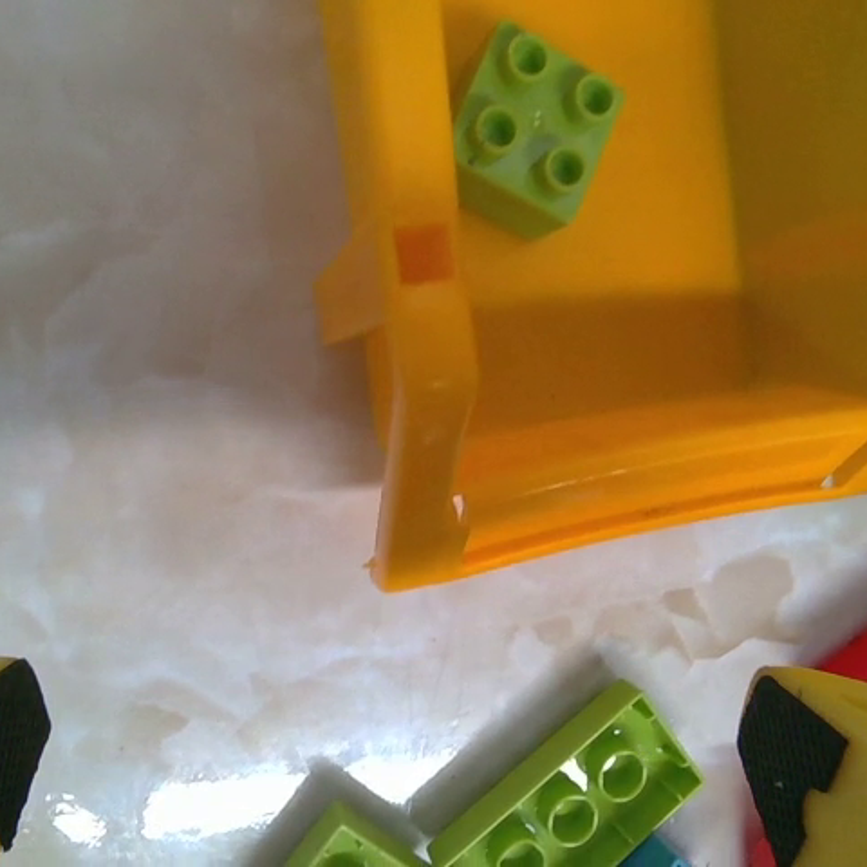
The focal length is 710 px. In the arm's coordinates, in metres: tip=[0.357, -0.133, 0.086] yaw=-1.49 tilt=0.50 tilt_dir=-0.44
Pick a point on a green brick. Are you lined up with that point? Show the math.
Green brick: pixel (539, 127)
Going straight down, the gripper lands at: (308, 580)
Gap right in the picture ~ 0.045 m
Gap up in the picture ~ 0.098 m
Picture right, in the arm's axes = (cos(yaw), sin(yaw)) = (cos(-1.49), sin(-1.49)) = (0.081, -0.997)
Picture up, in the arm's axes = (-sin(yaw), cos(yaw)) = (0.997, 0.081)
Move = gap right * picture right + gap up * picture up = 0.045 * (0.081, -0.997) + 0.098 * (0.997, 0.081) = (0.101, -0.037) m
Goal = tip + move = (0.357, -0.133) + (0.101, -0.037) = (0.458, -0.170) m
Distance to move = sqrt(0.101**2 + (-0.037)**2) = 0.108 m
Lined up (within 0.02 m)? 0.108 >= 0.02, so no
